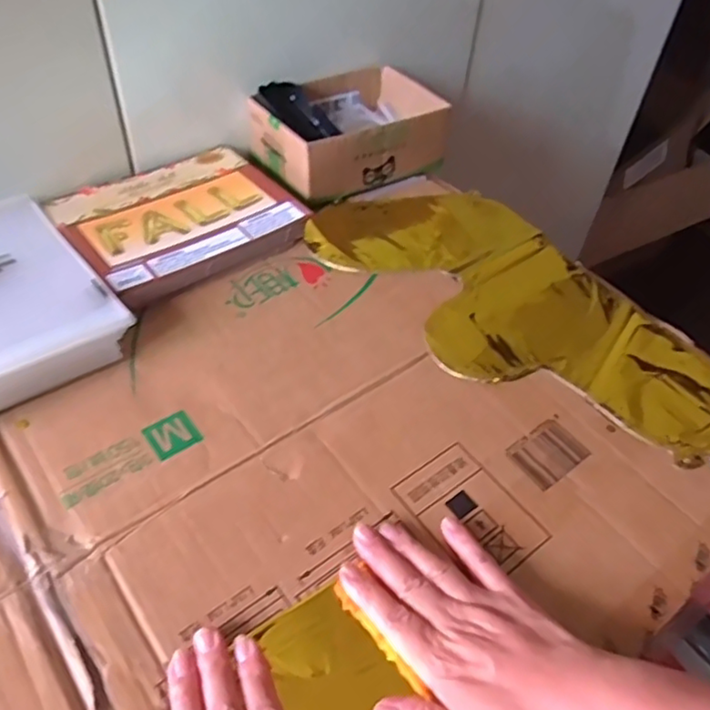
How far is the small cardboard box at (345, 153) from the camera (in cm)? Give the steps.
Edge pixels: (253, 153), (450, 104)
Physical span ≈ 22.2 cm
Span in the image = sqrt((450 - 253)^2 + (153 - 104)^2) = 203 px
Focal length ≈ 630 px
Depth = focal length * physical span / span in the image = 630 * 22.2 / 203 = 68.9 cm
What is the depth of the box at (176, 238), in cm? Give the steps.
Edge pixels: (45, 204), (308, 215)
Physical span ≈ 25.4 cm
Span in the image = sqrt((308 - 45)^2 + (215 - 204)^2) = 263 px
Depth = focal length * physical span / span in the image = 630 * 25.4 / 263 = 60.8 cm
